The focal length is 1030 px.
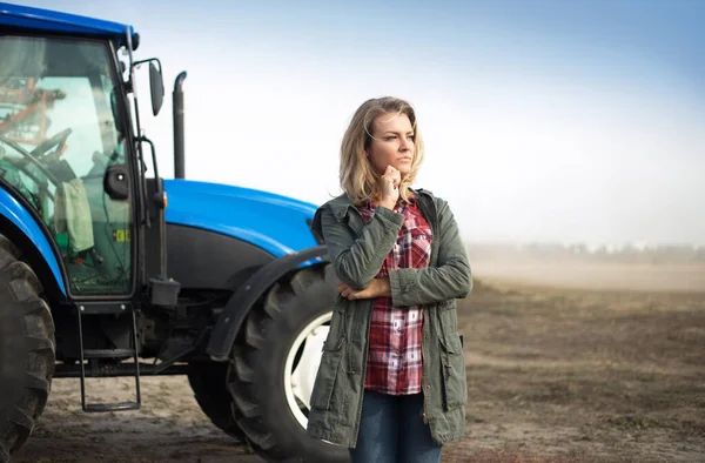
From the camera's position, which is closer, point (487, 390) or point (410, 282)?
point (410, 282)

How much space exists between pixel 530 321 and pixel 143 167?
41.3 feet

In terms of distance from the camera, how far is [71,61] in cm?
581

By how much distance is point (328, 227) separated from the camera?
10.7ft

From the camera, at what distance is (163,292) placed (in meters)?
5.95

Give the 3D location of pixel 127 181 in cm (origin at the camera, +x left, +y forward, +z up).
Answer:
(128, 590, 28)

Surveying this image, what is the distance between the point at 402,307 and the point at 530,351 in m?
10.9

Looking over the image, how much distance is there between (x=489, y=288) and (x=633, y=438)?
15513 mm

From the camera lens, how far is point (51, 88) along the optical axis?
18.9ft

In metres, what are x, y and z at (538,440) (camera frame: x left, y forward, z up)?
(-1.30, 7.20, -1.45)

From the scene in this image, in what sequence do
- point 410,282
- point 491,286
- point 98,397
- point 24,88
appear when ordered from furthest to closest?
1. point 491,286
2. point 98,397
3. point 24,88
4. point 410,282

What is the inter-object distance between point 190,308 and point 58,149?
128 centimetres

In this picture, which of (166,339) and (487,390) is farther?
(487,390)

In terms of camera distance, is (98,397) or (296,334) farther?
(98,397)

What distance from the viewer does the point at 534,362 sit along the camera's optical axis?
41.2 feet

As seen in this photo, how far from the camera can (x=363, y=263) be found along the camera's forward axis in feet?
10.2

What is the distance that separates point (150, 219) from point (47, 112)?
83cm

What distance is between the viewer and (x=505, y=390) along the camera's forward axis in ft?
32.7

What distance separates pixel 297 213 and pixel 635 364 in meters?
6.66

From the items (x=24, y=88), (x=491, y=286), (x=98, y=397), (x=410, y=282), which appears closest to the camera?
(x=410, y=282)

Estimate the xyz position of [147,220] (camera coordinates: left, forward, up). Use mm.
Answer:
(1177, 5938, 64)

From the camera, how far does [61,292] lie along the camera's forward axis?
5773 millimetres

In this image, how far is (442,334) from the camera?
3.19 m
